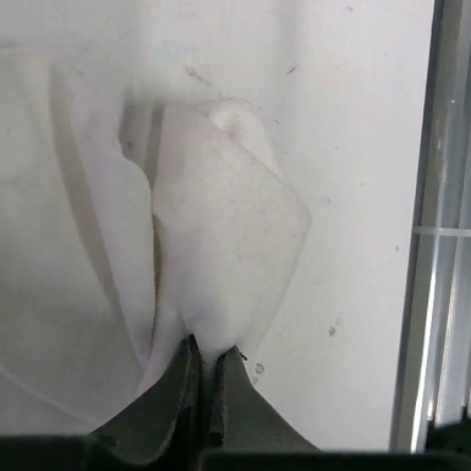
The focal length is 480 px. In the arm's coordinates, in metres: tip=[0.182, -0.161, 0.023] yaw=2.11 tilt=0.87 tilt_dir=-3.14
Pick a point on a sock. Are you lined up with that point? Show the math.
Sock: at (217, 231)
Where the gripper would land, going straight down: (185, 339)
Error right in the image ~ -0.007 m (measured in the arm's xy plane; from this camera angle, the point appears right of the landing spot)
Error up in the image ~ 0.038 m
Image right, in the arm's axes = (cos(yaw), sin(yaw)) = (cos(2.11), sin(2.11)) = (-0.513, 0.858)
Image up, in the arm's axes = (-sin(yaw), cos(yaw)) = (-0.858, -0.513)
Move = error right * image right + error up * image up = -0.007 * (-0.513, 0.858) + 0.038 * (-0.858, -0.513) = (-0.029, -0.026) m
Goal = tip + move = (0.182, -0.161) + (-0.029, -0.026) = (0.153, -0.187) m
Distance to move = sqrt((-0.029)**2 + (-0.026)**2) = 0.039 m
Lined up (within 0.02 m)? 0.039 >= 0.02, so no
